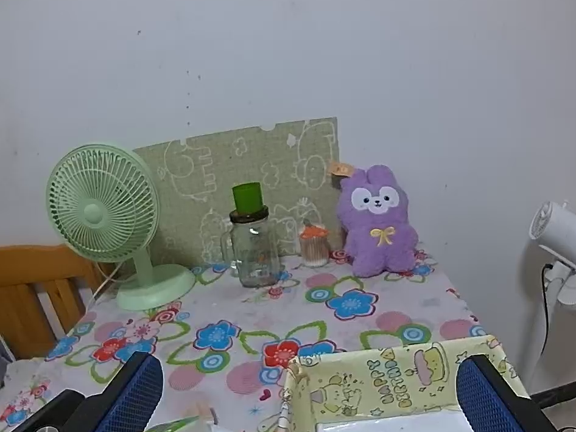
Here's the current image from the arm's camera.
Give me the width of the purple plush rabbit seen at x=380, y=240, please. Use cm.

Roughly 12.0 cm

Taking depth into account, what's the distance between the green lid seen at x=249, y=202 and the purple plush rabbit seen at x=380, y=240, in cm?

Roughly 24.3 cm

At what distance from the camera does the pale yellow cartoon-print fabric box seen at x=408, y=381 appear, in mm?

Roughly 332 mm

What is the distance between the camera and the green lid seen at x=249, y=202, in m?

Roughly 0.651 m

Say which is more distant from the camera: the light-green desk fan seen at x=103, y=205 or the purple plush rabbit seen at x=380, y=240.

The purple plush rabbit

